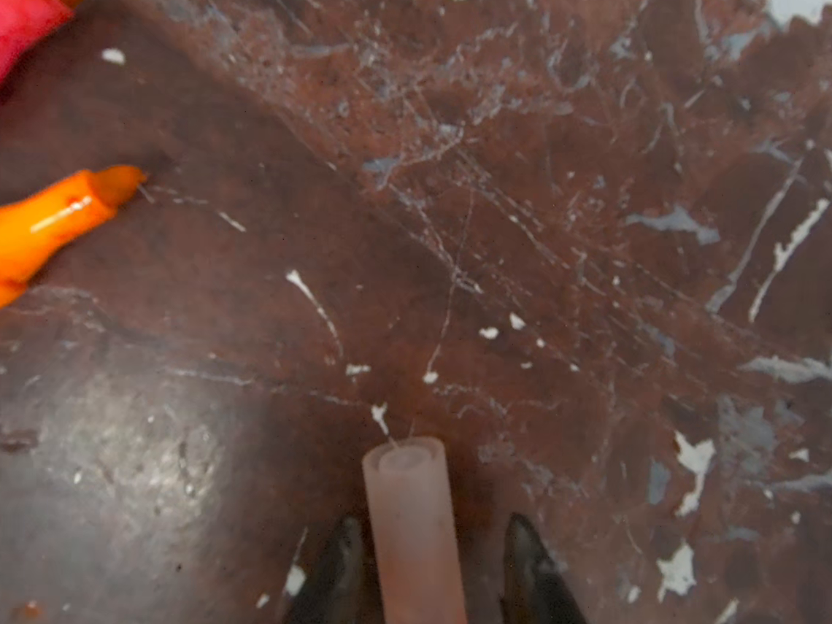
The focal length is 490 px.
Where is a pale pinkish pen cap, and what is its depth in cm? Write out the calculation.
Location: (403, 468)
Edge pixels: (377, 568), (458, 557)
Size in pixels = √((458 − 377)² + (568 − 557)²) = 82 px
Physical size ≈ 1.5 cm
Depth = focal length × physical size / size in pixels = 490 × 1.5 / 82 = 9.0 cm
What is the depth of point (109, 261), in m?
0.089
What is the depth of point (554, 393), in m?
0.104
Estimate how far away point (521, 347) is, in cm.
10.2
